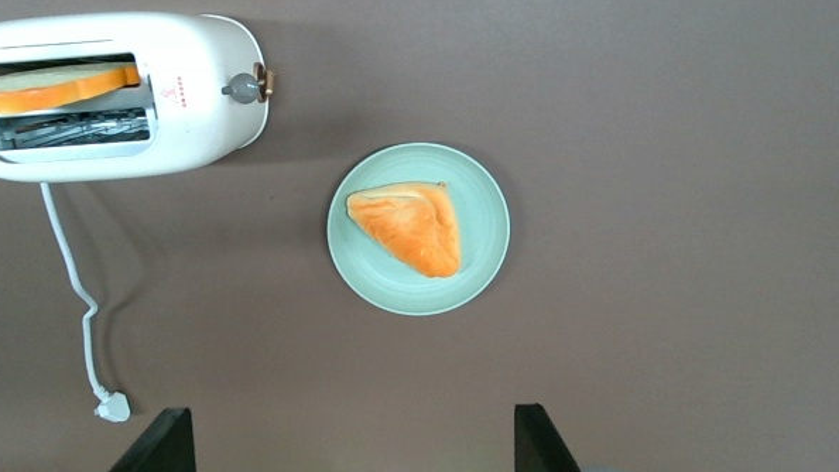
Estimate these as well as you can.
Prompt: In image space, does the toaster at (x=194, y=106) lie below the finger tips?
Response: no

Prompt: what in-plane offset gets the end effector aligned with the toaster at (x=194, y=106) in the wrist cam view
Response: left by 14.6 cm, up by 10.1 cm

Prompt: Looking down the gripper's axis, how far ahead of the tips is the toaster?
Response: 28.1 cm

